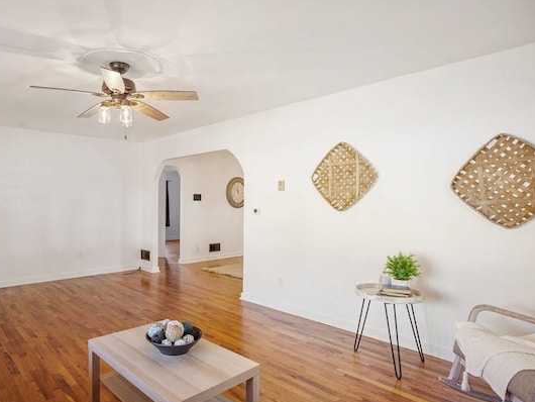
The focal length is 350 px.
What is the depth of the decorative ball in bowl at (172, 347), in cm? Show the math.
Opposite edges: (153, 345), (202, 332)
True size ~ 28.8 cm
Size in pixels = sqrt((202 - 153)**2 + (345 - 332)**2) = 51 px
Distance from the camera = focal length * true size / size in pixels = 350 * 28.8 / 51 = 197.6 cm
